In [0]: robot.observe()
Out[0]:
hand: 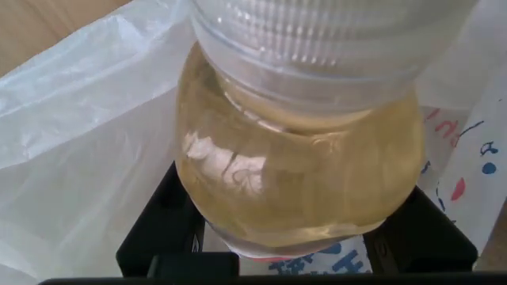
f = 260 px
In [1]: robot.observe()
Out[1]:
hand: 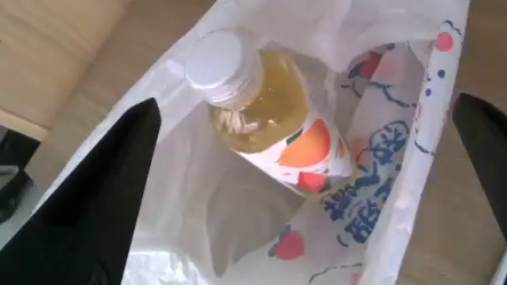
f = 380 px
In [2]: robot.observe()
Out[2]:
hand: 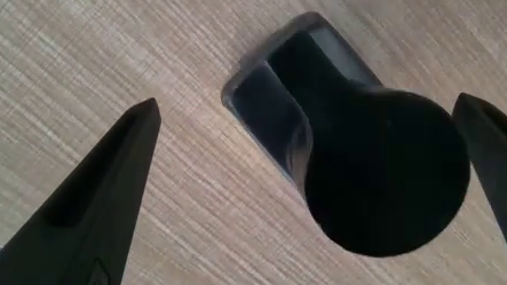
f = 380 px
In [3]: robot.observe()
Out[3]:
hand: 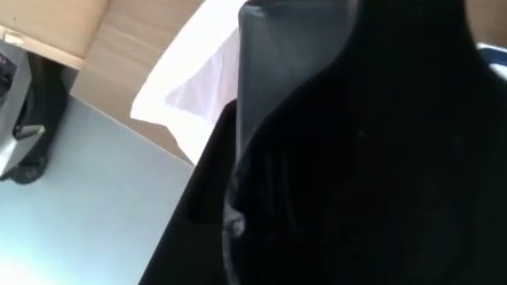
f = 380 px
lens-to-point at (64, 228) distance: 163 centimeters
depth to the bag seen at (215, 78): 41 centimeters
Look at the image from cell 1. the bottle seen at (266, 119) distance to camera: 21 centimeters
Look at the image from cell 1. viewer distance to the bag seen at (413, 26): 28 centimeters
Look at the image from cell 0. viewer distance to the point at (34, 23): 38 centimeters
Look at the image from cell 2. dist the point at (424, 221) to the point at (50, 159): 18 centimeters
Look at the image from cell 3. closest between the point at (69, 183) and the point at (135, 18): the point at (135, 18)
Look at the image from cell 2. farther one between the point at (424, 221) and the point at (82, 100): the point at (82, 100)
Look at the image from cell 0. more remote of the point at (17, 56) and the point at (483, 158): the point at (17, 56)
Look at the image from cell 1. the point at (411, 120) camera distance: 30 centimeters
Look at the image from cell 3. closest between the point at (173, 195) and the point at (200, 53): the point at (200, 53)
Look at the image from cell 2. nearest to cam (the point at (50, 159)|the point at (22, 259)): the point at (22, 259)
